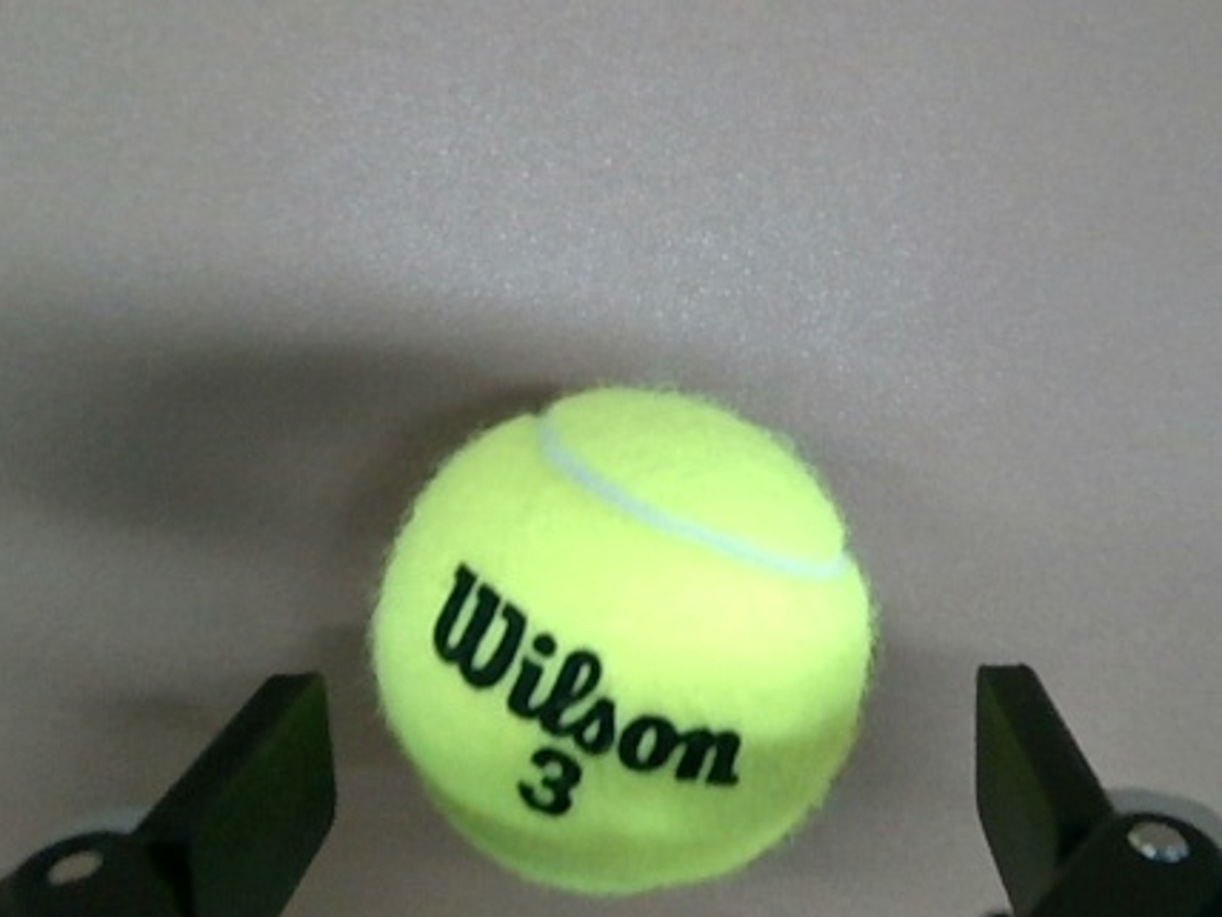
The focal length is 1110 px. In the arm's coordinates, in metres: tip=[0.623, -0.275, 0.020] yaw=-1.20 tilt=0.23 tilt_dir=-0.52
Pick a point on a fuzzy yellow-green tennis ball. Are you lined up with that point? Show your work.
Fuzzy yellow-green tennis ball: pixel (623, 621)
Spot straight below the gripper: (656, 726)
Offset right in the picture: about -0.008 m
Offset up in the picture: about 0.024 m
Picture right, in the arm's axes = (cos(yaw), sin(yaw)) = (cos(-1.20), sin(-1.20)) = (0.362, -0.932)
Picture up, in the arm's axes = (-sin(yaw), cos(yaw)) = (0.932, 0.362)
Move = offset right * picture right + offset up * picture up = -0.008 * (0.362, -0.932) + 0.024 * (0.932, 0.362) = (0.019, 0.016) m
Goal = tip + move = (0.623, -0.275) + (0.019, 0.016) = (0.642, -0.259) m
Distance to move = sqrt(0.019^2 + 0.016^2) = 0.025 m
Lined up (within 0.02 m)? 0.025 >= 0.02, so no
